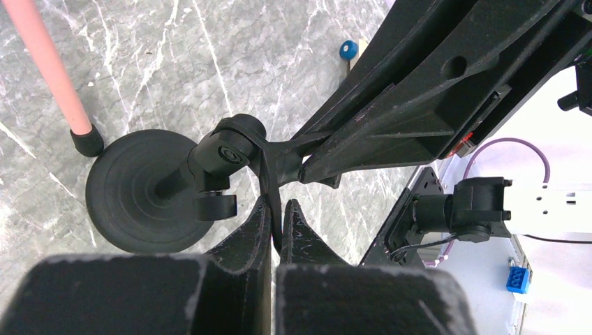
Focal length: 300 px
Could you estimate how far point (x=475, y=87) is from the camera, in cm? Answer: It's 13.3 centimeters away.
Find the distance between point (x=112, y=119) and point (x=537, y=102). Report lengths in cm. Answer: It's about 70.2 centimeters.
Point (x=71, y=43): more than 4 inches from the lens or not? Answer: yes
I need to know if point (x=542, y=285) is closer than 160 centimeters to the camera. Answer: yes
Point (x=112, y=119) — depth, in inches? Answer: I'd estimate 10.5 inches.
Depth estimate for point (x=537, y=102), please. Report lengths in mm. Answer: Estimated at 572 millimeters.
